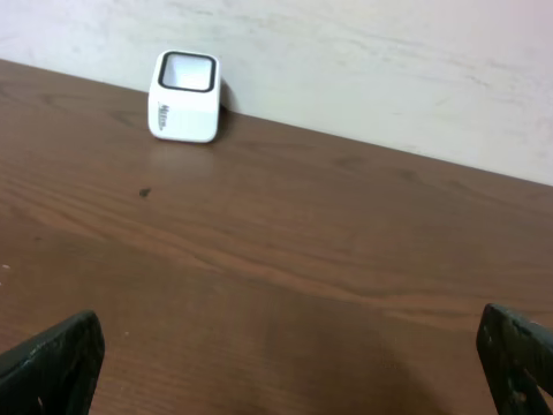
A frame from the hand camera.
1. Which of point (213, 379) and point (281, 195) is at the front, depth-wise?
point (213, 379)
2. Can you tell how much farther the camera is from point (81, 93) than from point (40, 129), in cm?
approximately 11 centimetres
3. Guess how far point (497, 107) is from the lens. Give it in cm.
approximately 51 centimetres
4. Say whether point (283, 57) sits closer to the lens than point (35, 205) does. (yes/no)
no
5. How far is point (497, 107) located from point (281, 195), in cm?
approximately 34 centimetres
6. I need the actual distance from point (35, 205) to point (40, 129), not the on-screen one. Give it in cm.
approximately 16 centimetres
